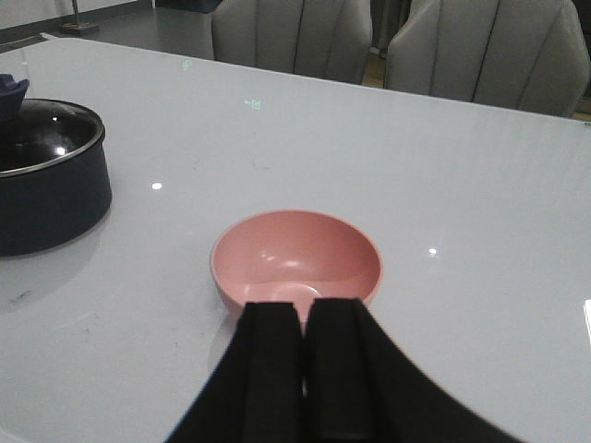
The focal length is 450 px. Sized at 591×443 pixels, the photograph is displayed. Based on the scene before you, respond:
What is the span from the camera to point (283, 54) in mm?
1386

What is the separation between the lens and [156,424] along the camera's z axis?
29.6 centimetres

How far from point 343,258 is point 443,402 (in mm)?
322

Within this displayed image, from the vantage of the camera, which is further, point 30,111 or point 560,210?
point 560,210

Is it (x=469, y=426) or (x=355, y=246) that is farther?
(x=355, y=246)

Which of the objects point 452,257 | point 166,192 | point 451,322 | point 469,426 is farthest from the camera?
point 166,192

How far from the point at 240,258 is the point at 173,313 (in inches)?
2.83

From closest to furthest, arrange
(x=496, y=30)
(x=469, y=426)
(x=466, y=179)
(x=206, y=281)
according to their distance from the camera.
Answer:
1. (x=469, y=426)
2. (x=206, y=281)
3. (x=466, y=179)
4. (x=496, y=30)

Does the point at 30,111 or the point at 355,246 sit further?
the point at 30,111

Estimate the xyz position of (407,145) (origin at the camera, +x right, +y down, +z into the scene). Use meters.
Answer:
(0.169, -0.096, 0.670)

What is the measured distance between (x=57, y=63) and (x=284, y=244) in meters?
0.735

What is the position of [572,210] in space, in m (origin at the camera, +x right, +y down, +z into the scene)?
(0.330, 0.000, 0.542)

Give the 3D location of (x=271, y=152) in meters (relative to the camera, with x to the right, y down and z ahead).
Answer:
(-0.030, -0.080, 0.627)

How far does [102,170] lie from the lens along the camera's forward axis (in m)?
0.459

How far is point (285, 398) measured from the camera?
79 mm

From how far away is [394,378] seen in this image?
8.0 centimetres

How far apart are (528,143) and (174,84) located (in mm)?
608

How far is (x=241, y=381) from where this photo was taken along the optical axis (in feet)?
0.270

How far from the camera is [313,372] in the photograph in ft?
0.291

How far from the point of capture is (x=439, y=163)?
627 mm

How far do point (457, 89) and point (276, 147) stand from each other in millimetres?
783

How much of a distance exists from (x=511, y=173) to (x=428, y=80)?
0.678 meters

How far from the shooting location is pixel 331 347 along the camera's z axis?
0.309 ft
